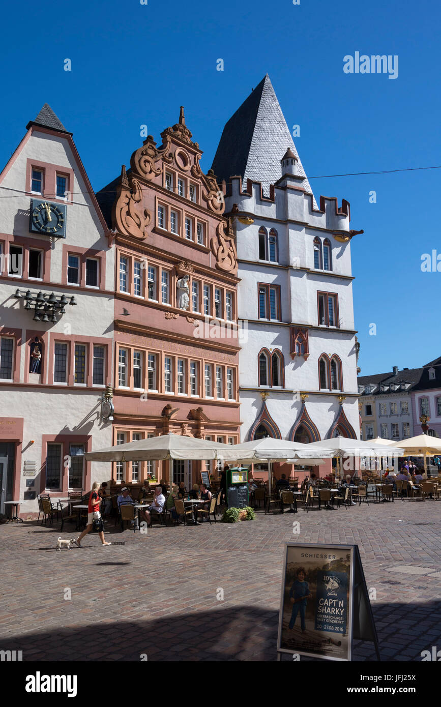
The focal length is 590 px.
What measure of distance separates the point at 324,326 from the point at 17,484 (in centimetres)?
2263

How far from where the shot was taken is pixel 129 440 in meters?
26.7

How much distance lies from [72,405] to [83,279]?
5.51 meters

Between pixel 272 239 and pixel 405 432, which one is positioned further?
pixel 405 432

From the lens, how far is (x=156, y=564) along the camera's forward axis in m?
12.5

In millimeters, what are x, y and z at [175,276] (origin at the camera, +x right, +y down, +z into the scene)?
(-2337, -3979, 30547)

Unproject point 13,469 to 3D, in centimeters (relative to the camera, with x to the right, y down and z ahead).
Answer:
(-802, 449, 2297)

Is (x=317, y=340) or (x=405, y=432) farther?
(x=405, y=432)

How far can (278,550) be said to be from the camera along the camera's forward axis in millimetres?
14031

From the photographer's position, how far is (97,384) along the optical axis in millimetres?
25688

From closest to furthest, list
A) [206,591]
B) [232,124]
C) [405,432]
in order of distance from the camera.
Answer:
[206,591], [232,124], [405,432]

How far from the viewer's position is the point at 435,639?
7180mm

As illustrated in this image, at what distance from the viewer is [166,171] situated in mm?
31188

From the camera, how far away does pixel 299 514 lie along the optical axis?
76.1 feet

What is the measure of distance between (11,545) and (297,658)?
40.3 ft

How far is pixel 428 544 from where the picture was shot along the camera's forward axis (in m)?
14.6

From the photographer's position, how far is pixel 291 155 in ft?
129

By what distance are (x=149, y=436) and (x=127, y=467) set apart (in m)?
1.97

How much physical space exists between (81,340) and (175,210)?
33.3ft

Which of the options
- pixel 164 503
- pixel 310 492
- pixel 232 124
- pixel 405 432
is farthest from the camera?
pixel 405 432

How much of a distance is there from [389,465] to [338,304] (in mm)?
20865

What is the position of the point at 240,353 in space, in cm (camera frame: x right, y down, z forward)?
(117, 2, 3494)

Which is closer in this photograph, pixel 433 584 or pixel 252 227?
pixel 433 584
